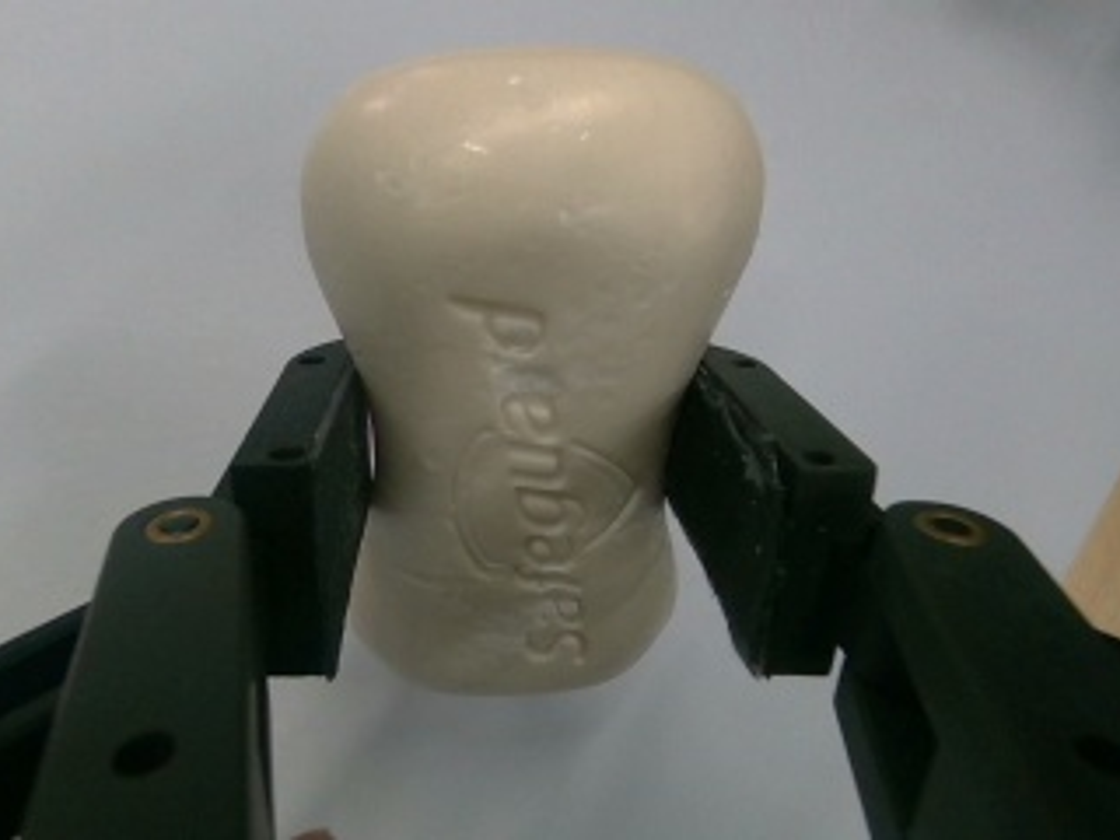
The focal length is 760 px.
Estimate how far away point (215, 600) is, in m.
0.07
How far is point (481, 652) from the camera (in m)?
0.10
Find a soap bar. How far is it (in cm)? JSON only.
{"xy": [530, 180], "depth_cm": 7.9}
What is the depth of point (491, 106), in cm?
8.0
